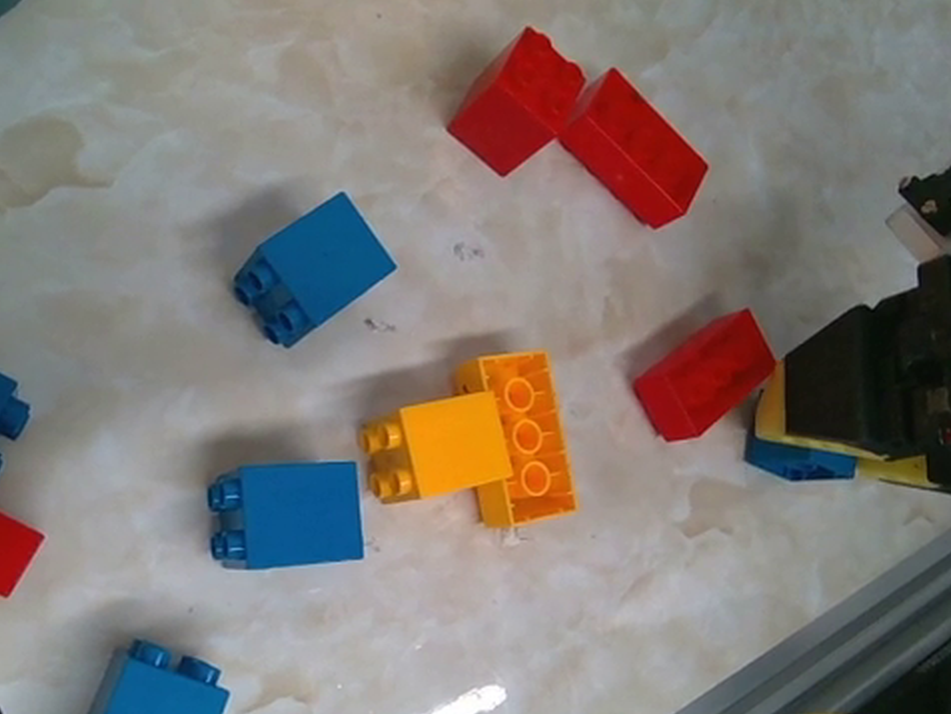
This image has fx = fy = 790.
If a push sent the small blue brick @ (322, 261) sliding away from the yellow brick @ (540, 491), which direction would it head from the camera's viewpoint, right or left?
Left
Scanning the photo from top to bottom, which of the yellow brick @ (540, 491) or the small blue brick @ (322, 261) would you reach last?
The yellow brick
If the small blue brick @ (322, 261) were nudged slightly to the right from the camera's view, would the small blue brick @ (322, 261) and the yellow brick @ (540, 491) end up closer together or further apart?
Closer together
If the image is covered over from the top downward, is the small blue brick @ (322, 261) hidden before the yellow brick @ (540, 491)?
Yes
